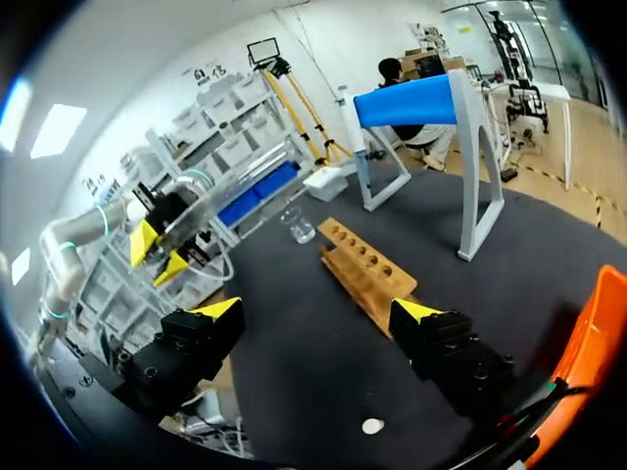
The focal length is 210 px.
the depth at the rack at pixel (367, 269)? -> About 27.1 centimeters.
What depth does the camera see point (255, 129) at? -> About 164.8 centimeters.
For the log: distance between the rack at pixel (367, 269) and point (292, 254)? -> About 31.3 centimeters.
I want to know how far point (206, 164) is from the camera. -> About 162.3 centimeters.
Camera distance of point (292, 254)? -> About 55.2 centimeters.
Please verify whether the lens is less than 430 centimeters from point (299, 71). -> Yes.
